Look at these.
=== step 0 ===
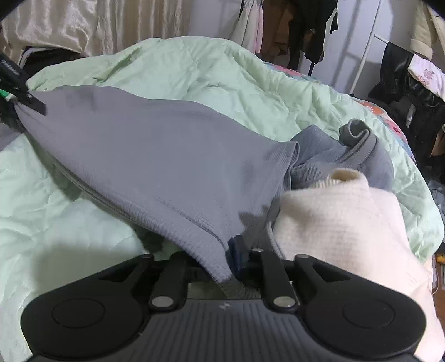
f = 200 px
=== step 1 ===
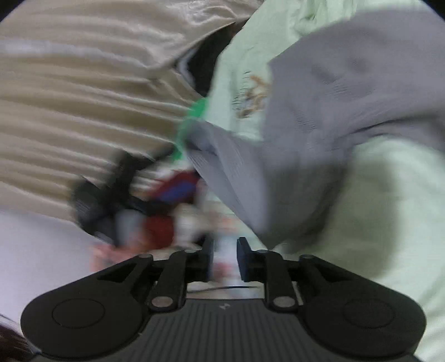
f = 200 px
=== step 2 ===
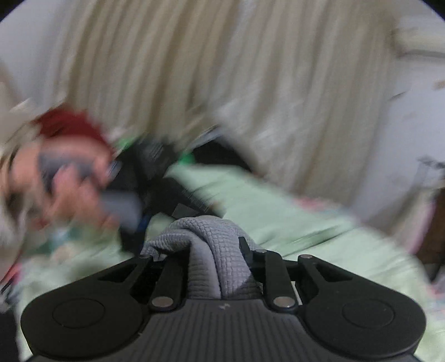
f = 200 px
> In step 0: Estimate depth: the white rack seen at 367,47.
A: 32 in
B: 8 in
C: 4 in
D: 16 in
A
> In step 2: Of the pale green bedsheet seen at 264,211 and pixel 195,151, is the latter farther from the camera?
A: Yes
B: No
A
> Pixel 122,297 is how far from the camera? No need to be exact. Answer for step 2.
2 in
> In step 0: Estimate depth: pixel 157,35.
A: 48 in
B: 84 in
A
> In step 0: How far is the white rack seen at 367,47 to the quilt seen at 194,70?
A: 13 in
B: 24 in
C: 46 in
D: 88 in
C
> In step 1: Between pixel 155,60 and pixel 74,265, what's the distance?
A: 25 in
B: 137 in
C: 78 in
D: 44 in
D
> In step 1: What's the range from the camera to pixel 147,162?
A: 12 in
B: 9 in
B
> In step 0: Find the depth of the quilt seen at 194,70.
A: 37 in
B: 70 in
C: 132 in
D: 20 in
D
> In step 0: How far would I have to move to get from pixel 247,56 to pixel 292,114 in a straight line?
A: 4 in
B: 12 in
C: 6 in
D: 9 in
D
